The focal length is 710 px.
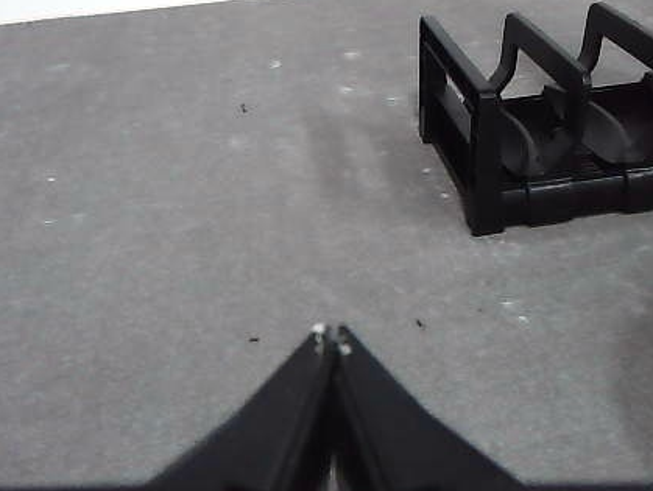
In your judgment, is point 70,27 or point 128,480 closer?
point 128,480

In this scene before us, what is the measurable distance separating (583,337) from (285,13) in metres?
0.489

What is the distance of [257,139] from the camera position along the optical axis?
466 mm

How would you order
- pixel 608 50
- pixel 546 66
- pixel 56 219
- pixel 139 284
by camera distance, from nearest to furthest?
pixel 139 284
pixel 546 66
pixel 56 219
pixel 608 50

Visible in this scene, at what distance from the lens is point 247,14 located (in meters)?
0.685

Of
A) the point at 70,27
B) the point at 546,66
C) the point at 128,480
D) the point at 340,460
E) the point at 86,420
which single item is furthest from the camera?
the point at 70,27

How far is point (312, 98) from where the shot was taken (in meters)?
0.512

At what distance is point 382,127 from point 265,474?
0.403 m

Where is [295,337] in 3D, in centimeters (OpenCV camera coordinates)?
(-1.3, 4.0, 30.9)

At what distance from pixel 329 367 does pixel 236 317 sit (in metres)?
0.215

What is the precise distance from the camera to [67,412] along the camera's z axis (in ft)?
0.935

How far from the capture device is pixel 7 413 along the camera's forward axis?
0.940ft

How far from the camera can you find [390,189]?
0.402 meters

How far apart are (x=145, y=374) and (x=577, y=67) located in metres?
0.244

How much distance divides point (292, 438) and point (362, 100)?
1.422ft

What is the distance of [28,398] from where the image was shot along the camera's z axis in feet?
0.957

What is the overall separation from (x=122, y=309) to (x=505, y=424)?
0.585ft

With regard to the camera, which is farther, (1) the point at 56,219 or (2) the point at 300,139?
(2) the point at 300,139

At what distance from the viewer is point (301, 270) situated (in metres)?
0.347

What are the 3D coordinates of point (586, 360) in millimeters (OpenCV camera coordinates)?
(104, 46, 287)

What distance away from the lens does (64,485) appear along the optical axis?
25.8cm

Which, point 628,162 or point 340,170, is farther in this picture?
point 340,170

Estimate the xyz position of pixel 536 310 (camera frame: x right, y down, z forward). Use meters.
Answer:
(0.092, 0.029, 0.312)
